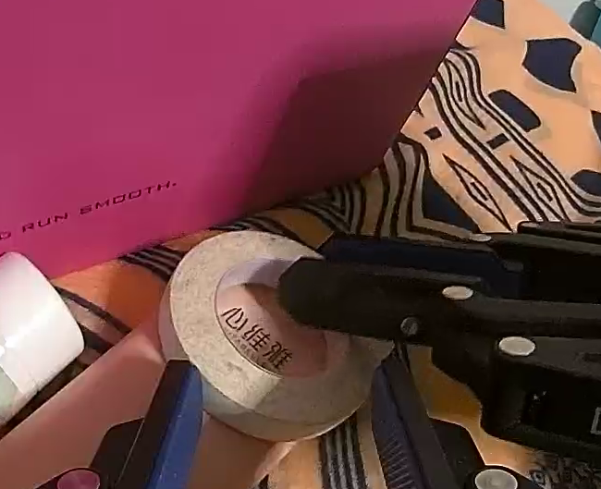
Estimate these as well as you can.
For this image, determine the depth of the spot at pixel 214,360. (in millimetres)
128

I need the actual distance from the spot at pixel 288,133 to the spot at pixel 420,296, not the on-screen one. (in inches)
2.6

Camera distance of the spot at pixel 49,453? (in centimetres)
10.9

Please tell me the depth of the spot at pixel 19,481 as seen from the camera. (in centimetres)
10.2

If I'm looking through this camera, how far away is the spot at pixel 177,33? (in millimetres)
111

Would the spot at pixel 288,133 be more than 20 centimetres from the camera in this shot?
No

